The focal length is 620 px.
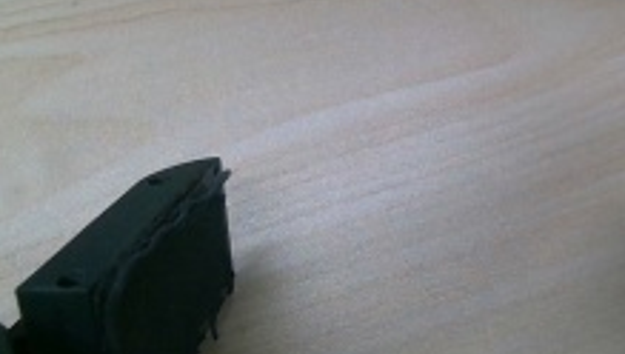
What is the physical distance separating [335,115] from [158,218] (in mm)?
54

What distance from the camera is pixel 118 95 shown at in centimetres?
13.0

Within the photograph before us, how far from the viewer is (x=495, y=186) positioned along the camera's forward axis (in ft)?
0.357

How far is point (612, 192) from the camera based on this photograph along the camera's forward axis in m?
0.105

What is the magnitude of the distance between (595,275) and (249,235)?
60 mm

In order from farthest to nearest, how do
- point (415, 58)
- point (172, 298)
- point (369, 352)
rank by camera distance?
point (415, 58) > point (369, 352) > point (172, 298)

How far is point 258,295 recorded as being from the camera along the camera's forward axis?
0.106 metres

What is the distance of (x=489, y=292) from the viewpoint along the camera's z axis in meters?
0.100

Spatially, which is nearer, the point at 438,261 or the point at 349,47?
the point at 438,261

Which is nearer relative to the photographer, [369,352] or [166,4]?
[369,352]

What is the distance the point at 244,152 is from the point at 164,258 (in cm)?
4.9

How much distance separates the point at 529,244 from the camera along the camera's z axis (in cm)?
10.3

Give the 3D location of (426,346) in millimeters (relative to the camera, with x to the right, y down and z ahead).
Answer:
(18, 27, 98)

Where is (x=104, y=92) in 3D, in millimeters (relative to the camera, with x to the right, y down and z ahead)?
(-40, -17, 131)

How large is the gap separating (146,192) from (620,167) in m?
0.081

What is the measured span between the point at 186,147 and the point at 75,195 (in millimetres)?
21

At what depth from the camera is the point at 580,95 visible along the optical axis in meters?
0.115

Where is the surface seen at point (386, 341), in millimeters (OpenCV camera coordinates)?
(12, 26, 99)

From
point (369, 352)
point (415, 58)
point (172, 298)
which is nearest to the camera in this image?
point (172, 298)

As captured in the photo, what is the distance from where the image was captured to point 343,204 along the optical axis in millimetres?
112

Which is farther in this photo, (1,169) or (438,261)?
(1,169)

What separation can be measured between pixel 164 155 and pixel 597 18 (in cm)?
9.2

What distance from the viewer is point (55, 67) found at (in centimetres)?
13.6
